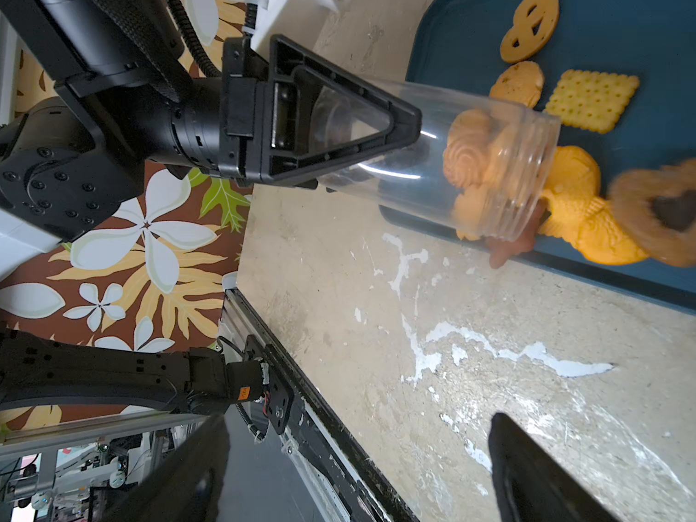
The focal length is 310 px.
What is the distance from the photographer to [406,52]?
0.35 m

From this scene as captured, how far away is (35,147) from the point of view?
184 millimetres

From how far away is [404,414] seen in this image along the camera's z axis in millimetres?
314

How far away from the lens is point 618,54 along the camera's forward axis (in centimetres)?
19.4

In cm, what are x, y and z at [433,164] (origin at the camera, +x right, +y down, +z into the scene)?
(4.4, -4.6, 15.8)

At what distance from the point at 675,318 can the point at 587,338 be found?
1.73 inches

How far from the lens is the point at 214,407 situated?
19.07 inches

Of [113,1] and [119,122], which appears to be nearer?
[113,1]

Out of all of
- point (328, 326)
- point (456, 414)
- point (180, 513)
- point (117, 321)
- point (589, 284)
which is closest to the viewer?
point (180, 513)

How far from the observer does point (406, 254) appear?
328 millimetres

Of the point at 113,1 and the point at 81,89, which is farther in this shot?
the point at 81,89

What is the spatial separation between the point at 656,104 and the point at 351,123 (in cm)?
18.4

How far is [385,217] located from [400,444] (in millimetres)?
220

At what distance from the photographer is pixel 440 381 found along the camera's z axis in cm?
28.4

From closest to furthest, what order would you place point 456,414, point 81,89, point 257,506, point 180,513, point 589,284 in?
point 180,513, point 81,89, point 589,284, point 456,414, point 257,506

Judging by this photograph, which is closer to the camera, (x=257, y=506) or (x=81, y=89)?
(x=81, y=89)

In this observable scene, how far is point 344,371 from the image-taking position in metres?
0.40

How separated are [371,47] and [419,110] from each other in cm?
32.9

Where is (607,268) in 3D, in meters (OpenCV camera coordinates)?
(0.165, 0.005, 0.192)

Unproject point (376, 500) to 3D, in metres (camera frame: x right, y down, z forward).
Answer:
(0.031, 0.237, 0.332)

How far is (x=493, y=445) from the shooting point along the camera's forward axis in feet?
0.30

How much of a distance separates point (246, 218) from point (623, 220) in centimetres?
73.9

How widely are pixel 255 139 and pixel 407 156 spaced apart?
0.08 metres
